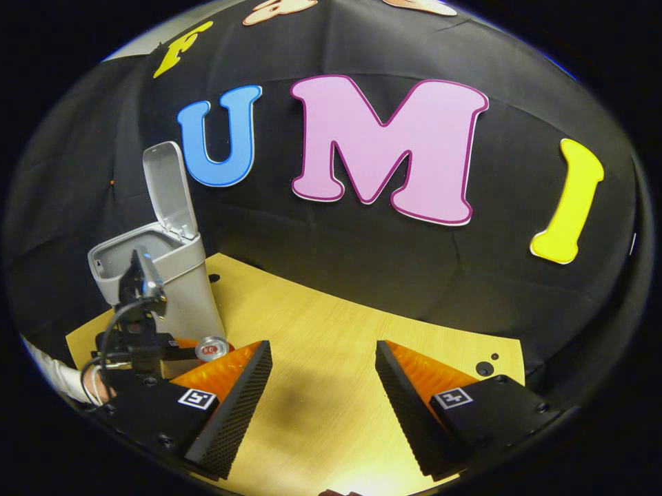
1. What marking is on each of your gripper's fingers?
A small black-and-white square tag
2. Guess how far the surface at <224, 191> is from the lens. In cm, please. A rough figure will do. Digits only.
56
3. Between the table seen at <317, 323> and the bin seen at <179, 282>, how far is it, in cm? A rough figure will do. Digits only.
37
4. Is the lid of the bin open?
Yes, it's open
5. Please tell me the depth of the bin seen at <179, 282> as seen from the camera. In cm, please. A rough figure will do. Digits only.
32
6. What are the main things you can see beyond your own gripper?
A bin, a can, a table, colourful letters and a black curtain
